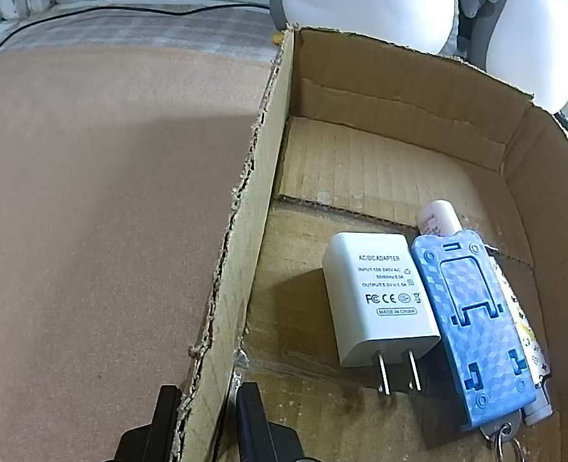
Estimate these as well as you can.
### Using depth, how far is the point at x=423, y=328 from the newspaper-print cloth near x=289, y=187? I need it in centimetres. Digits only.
Newspaper-print cloth not found

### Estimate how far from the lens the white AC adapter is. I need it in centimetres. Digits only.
13.1

